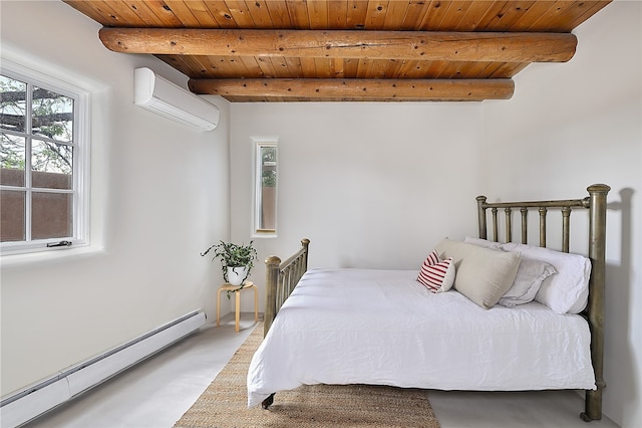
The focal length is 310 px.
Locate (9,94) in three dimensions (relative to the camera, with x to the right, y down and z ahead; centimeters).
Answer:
(-168, -64, 166)

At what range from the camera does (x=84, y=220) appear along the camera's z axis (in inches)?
80.4

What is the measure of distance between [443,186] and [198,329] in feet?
9.72

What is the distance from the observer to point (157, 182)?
255cm

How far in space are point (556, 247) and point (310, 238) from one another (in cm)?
226

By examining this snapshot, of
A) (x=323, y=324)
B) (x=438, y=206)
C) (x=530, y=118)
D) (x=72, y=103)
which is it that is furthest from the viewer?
(x=438, y=206)

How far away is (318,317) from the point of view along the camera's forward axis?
1.73 m

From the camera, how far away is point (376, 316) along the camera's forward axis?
1749 millimetres

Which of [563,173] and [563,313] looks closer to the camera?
[563,313]

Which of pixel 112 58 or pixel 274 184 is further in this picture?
pixel 274 184

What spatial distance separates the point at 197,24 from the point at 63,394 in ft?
8.00

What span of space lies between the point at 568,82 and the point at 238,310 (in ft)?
10.9

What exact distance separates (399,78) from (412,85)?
142mm

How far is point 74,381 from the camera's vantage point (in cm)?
183

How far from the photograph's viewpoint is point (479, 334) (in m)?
1.69

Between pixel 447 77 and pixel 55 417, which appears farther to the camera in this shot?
pixel 447 77

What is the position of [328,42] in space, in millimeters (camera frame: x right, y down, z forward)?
(52, -1176, 2119)

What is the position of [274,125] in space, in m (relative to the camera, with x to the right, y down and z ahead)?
(-0.54, -1.03, 3.56)

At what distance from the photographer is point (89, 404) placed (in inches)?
74.3

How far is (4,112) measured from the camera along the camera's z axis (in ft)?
5.37

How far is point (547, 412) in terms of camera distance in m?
1.86

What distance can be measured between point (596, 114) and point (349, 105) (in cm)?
217

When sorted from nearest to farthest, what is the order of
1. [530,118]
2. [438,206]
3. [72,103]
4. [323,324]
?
[323,324] < [72,103] < [530,118] < [438,206]
